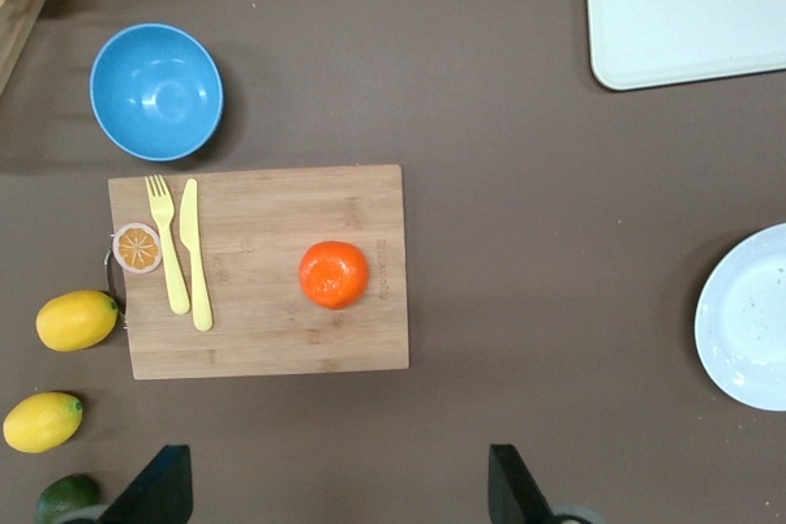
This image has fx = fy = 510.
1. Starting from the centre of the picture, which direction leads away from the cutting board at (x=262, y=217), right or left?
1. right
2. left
1
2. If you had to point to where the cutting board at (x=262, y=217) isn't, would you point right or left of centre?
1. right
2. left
1
